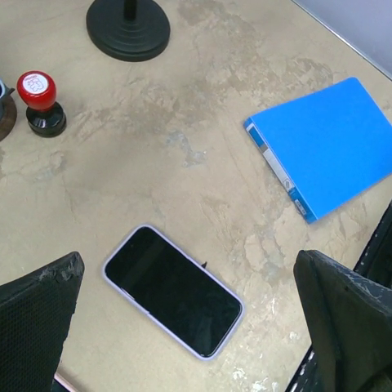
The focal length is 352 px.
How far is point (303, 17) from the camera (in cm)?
58.4
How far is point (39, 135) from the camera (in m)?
0.40
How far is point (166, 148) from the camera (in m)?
0.44
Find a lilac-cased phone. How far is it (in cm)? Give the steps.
Pixel: (173, 290)
Edge pixels: (121, 244), (229, 336)
Span in pixels = √((229 − 121)² + (336 − 244)²) = 142 px
Real span ≈ 15.1 cm
Depth = focal length × real span / span in pixels = 352 × 15.1 / 142 = 37.4 cm
